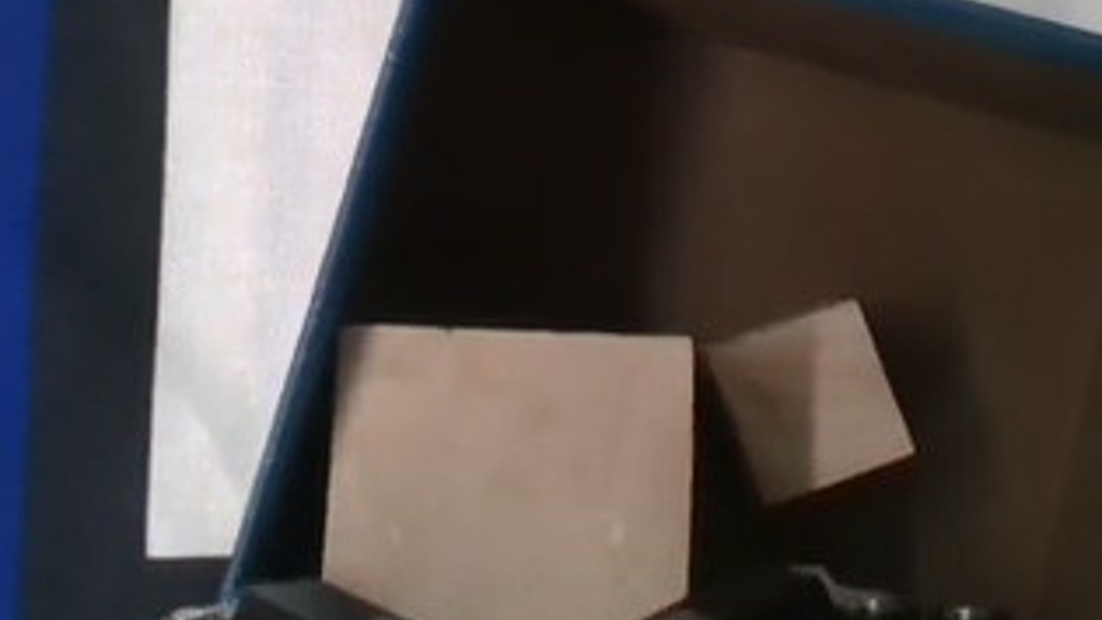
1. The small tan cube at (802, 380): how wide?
It's about 3.0 centimeters across.
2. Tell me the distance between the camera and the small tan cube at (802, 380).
Approximately 29.3 centimeters.
